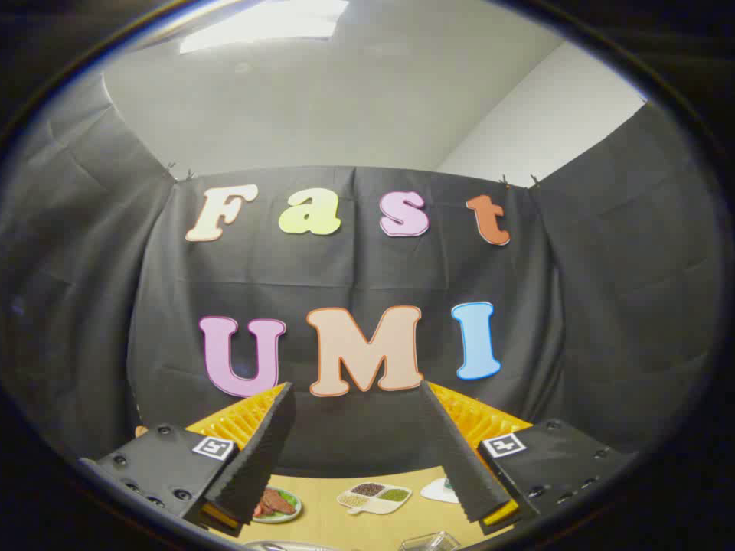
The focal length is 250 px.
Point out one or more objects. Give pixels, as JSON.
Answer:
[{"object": "wooden table", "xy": [327, 524]}]

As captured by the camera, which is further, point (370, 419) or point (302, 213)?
point (302, 213)

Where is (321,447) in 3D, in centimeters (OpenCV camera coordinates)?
(-13.6, 59.3, 57.7)

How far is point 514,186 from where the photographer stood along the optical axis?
0.981m

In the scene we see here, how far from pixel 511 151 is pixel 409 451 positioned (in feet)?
7.056

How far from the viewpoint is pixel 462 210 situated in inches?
36.14

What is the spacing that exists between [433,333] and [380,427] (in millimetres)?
375

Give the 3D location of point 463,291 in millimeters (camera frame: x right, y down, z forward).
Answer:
(320, 58, 791)

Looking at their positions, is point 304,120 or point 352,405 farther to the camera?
point 304,120

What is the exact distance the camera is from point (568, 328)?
0.666 m

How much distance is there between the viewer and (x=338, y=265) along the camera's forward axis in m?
0.805

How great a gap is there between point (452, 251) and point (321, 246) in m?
0.452

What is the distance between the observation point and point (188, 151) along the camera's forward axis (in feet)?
6.217

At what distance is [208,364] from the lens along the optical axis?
0.647 m

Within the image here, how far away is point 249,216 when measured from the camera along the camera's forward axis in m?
0.868

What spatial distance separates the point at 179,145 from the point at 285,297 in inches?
104.93

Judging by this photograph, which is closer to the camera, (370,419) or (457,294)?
(370,419)

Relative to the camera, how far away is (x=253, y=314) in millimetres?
727
